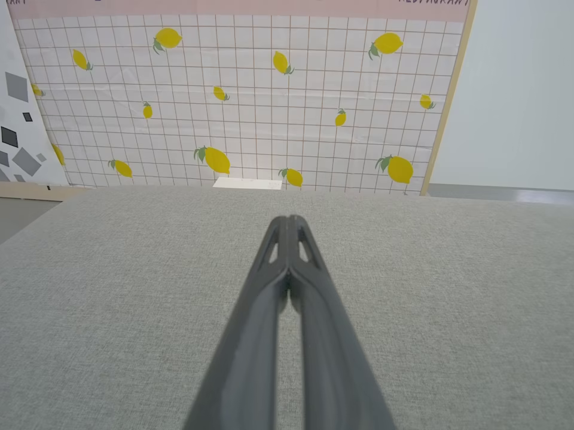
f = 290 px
Q: What is the Euclidean distance between the surface at (520, 384) and the surface at (49, 299) in millimetres? Format: JSON
A: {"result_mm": 384}
Q: For the surface at (226, 113) and the surface at (520, 384), whose distance to the camera is larger? Format: JSON
A: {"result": "surface at (226, 113)"}
Q: How far away from the viewer does the surface at (49, 299) sit in millimetres? Format: JSON
A: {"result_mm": 259}
Q: Is the surface at (479, 181) more than 600mm from where the picture was taken? Format: JSON
A: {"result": true}
